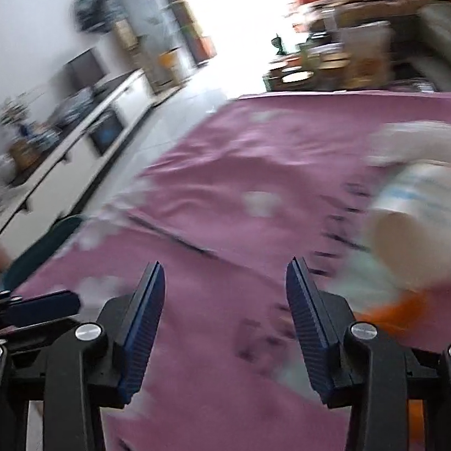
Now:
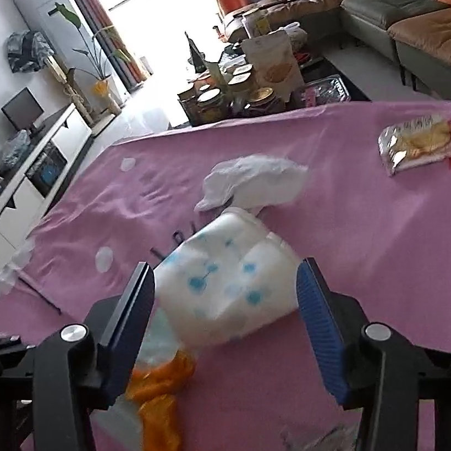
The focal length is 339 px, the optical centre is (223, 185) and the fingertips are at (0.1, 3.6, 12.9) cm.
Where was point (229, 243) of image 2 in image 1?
[447, 189]
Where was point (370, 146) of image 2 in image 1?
out of view
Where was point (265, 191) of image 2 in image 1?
out of view
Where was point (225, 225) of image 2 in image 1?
[442, 174]
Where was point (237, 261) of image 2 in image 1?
out of view
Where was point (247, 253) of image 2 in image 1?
out of view
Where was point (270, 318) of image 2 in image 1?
out of view
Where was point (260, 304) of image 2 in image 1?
out of view
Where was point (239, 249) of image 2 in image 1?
out of view
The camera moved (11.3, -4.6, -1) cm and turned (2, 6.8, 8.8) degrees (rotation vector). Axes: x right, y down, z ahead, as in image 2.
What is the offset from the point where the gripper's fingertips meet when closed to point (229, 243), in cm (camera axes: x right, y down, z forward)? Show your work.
Match in image 1: (447, 189)
Lens distortion: too large to triangulate
Depth ~ 20.2 cm
Right of the camera = (x - centre x) * depth / focal length = (229 - 223) * 20.2 / 339 = 0.4 cm
Down from the camera = (y - centre y) * depth / focal length = (243 - 185) * 20.2 / 339 = 3.5 cm
Offset = (right, down, depth) - fingertips = (0.4, 3.5, 20.2) - (0.1, 3.6, 12.9) = (0.3, -0.1, 7.3) cm
If I closed now, would that point be between the fingertips? no
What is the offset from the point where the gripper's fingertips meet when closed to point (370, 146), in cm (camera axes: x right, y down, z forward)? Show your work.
Match in image 1: out of view, so can't triangulate
Depth ~ 26.1 cm
Right of the camera ~ 12.2 cm
Down from the camera ~ -3.3 cm
Offset = (right, down, depth) - fingertips = (12.2, -3.3, 26.1) - (0.1, 3.6, 12.9) = (12.1, -6.9, 13.2) cm
If I closed now, would that point be between the fingertips? no
